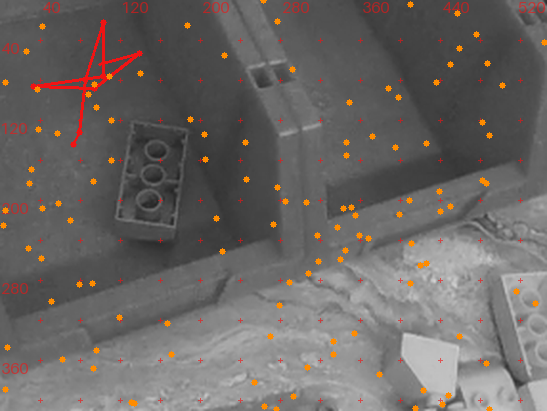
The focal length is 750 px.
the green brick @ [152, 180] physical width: 3.3 cm
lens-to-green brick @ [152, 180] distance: 41.8 cm
